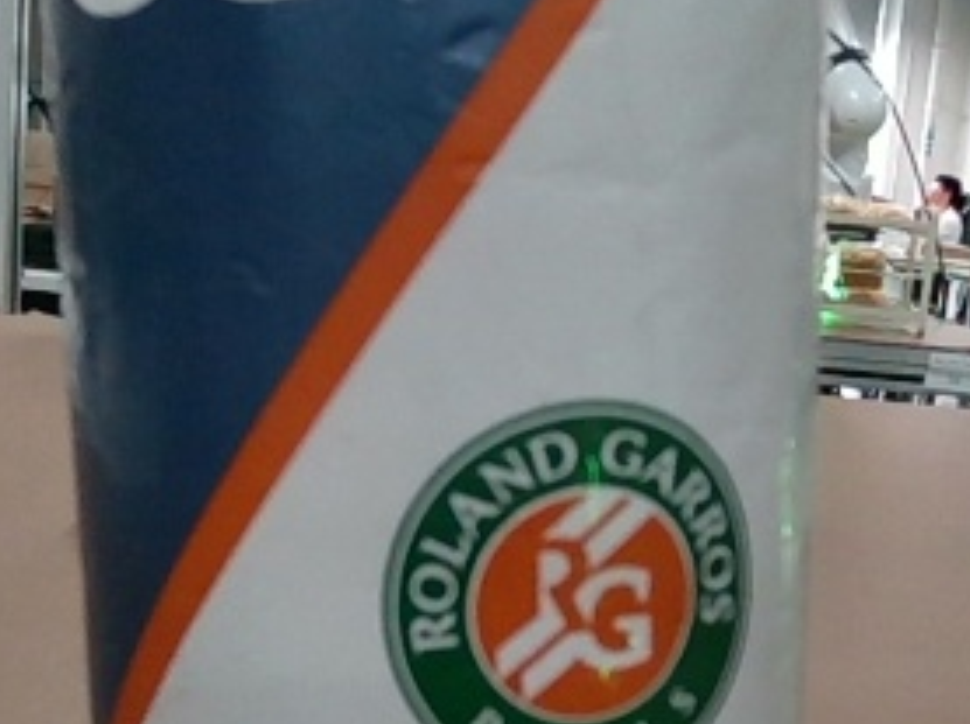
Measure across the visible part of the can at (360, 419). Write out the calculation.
Physical size ≈ 5.7 cm
Endpoints: (75, 419), (803, 419)
Size in the image = 803 − 75 = 728 px
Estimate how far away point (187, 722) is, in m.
0.101
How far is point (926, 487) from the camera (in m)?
0.817
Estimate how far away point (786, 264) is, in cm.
10.3
